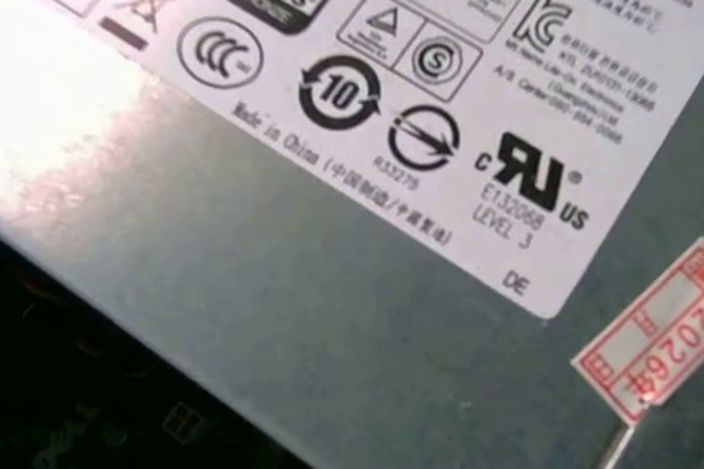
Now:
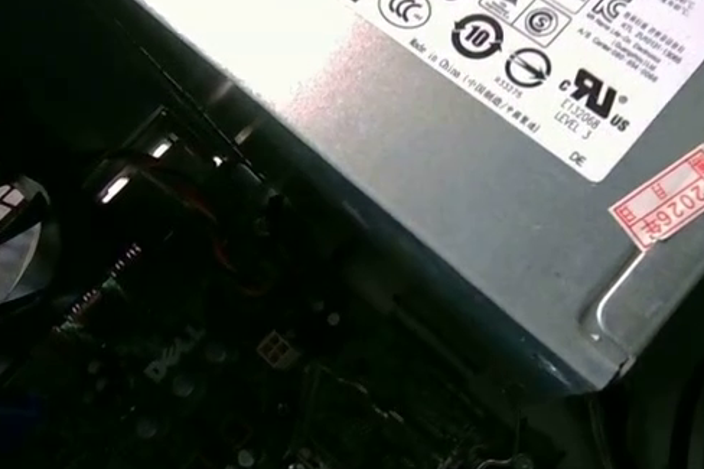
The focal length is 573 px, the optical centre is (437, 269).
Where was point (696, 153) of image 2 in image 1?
[692, 255]
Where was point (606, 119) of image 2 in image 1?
[553, 211]
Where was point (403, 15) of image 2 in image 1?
[219, 66]
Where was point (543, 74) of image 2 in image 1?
[448, 146]
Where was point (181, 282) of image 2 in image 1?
[61, 352]
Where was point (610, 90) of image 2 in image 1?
[554, 163]
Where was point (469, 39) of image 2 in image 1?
[328, 98]
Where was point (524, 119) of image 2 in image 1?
[426, 223]
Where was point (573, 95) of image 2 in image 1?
[498, 178]
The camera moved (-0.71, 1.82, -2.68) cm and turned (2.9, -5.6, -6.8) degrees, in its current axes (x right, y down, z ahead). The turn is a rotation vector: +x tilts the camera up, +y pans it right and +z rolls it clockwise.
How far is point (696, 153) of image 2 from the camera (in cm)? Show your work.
Match in image 1: (692, 255)
Lens distortion: small
Corrected for the turn = (692, 255) rotated by (-2.9, 5.6, 6.8) degrees = (761, 319)
Disparity in y = 319 − 153 = 166 px
Pixels from centre = 319 − 269 = 50 px
Depth = (focal length × move down − pixels from centre × move ahead) / disparity = (573 × 1.82 − 50 × (-2.68)) / 166 = (1042.86 − (-134)) / 166 = 1176.86 / 166 = 7.1 cm
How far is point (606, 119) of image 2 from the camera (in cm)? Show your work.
Match in image 1: (553, 211)
Lens distortion: small
Corrected for the turn = (553, 211) rotated by (-2.9, 5.6, 6.8) degrees = (617, 257)
Disparity in y = 257 − 119 = 138 px
Pixels from centre = 257 − 269 = -12 px
Depth = (focal length × move down − pixels from centre × move ahead) / disparity = (573 × 1.82 − (-12) × (-2.68)) / 138 = (1042.86 − 32.16) / 138 = 1010.7 / 138 = 7.3 cm
